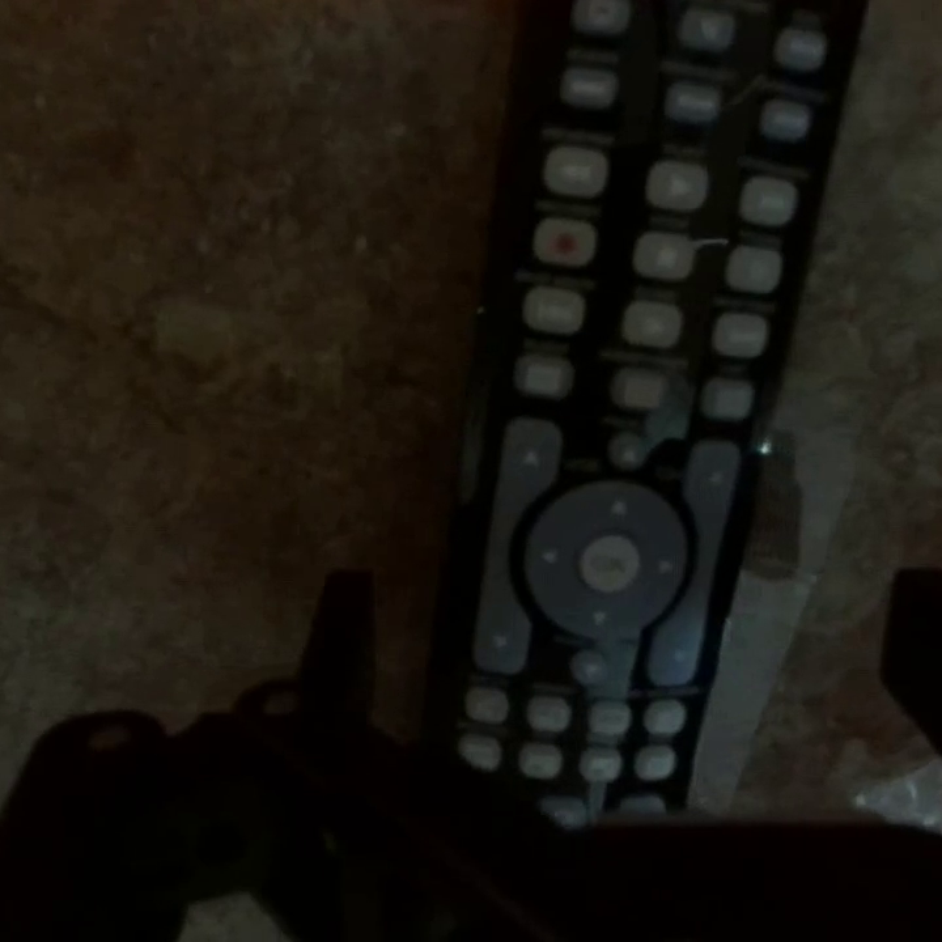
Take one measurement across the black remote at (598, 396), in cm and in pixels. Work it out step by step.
Physical size ~ 4.6 cm
Endpoints: (471, 379), (766, 420)
Apparent size = sqrt((766 - 471)**2 + (420 - 379)**2) = 298 px
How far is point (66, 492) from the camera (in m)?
0.166
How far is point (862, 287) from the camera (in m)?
0.170
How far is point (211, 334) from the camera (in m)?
0.161
